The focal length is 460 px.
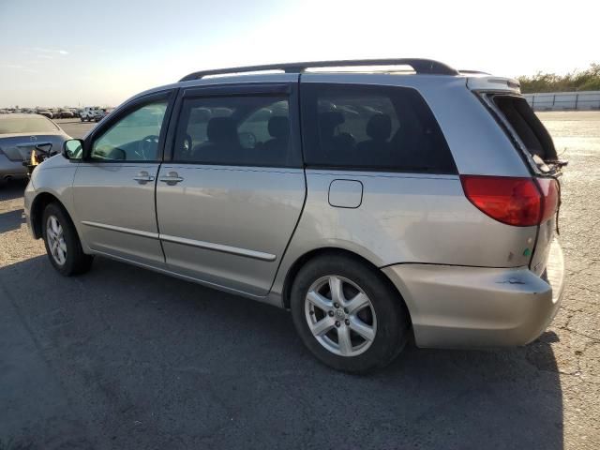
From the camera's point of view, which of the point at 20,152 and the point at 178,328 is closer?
the point at 178,328

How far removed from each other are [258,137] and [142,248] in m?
1.48

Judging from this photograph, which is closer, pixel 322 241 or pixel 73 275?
pixel 322 241

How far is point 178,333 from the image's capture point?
3.41m

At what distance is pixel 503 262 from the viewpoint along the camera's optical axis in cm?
227

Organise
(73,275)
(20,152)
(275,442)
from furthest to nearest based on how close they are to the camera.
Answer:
(20,152) → (73,275) → (275,442)

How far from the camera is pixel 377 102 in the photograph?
8.68ft

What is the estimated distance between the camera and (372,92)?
2654 mm

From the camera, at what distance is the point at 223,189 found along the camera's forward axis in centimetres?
311

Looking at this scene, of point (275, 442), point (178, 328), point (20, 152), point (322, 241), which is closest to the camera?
point (275, 442)

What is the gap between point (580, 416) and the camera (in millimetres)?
2389

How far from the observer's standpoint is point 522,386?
2.67m

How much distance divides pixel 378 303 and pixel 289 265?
629mm

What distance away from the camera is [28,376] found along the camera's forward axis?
2.89 m

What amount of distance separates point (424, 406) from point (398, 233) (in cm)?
97

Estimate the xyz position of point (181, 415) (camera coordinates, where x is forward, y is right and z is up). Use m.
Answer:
(2.50, -0.64, -1.03)

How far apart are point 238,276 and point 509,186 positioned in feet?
6.01

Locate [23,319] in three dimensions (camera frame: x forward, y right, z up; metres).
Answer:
(3.68, -2.19, -0.75)

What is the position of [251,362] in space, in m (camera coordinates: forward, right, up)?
(3.00, -0.31, -0.89)

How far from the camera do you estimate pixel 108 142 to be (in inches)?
162

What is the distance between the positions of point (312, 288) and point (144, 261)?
172 centimetres

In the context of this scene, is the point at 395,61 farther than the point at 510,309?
Yes

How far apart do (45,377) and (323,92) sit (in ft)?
8.10
